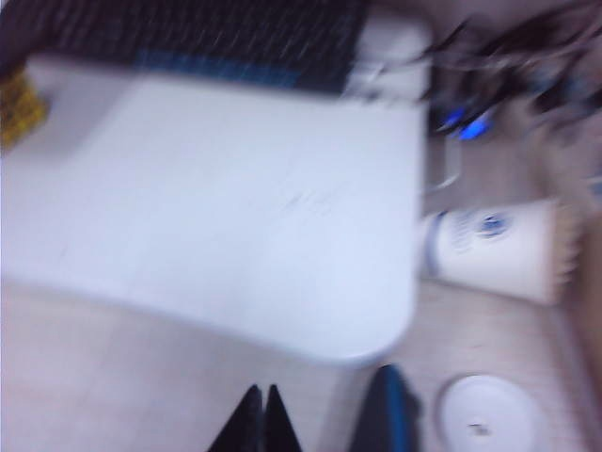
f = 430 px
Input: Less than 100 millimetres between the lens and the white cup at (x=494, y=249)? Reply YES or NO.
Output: NO.
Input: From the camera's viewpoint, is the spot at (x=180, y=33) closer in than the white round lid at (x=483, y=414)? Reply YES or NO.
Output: NO.
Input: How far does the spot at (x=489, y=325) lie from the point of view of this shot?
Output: About 340 millimetres.
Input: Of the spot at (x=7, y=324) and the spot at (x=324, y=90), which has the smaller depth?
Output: The spot at (x=7, y=324) is the nearer one.
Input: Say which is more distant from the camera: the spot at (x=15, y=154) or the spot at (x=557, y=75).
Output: I'd go with the spot at (x=557, y=75).
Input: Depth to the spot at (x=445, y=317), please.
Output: Its depth is about 345 millimetres.
